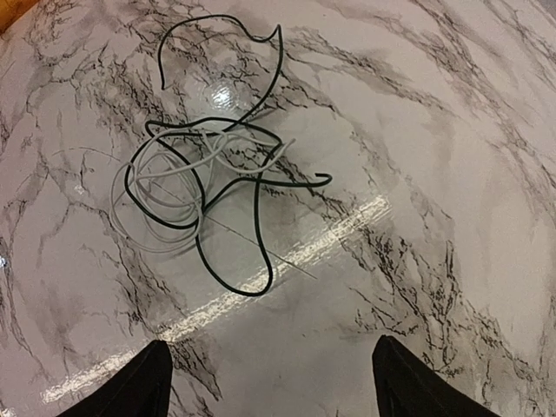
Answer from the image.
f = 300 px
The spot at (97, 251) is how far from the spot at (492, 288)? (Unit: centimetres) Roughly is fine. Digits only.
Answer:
24
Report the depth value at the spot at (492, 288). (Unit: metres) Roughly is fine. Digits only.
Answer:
0.14
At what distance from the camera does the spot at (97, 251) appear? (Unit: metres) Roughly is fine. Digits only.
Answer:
0.17
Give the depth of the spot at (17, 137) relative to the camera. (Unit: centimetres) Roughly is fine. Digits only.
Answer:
20
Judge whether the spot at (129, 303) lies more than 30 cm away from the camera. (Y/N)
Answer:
N
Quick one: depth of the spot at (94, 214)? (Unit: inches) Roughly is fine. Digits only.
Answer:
7
